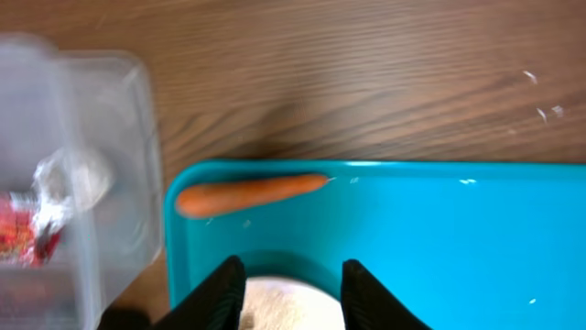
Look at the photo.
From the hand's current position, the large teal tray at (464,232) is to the right.
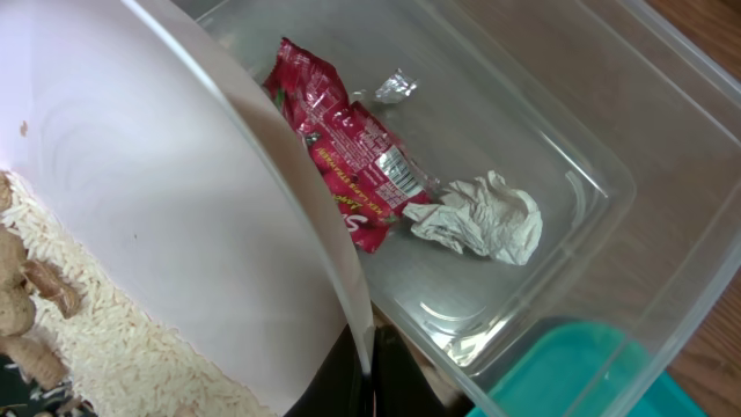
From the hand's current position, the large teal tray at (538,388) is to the right.
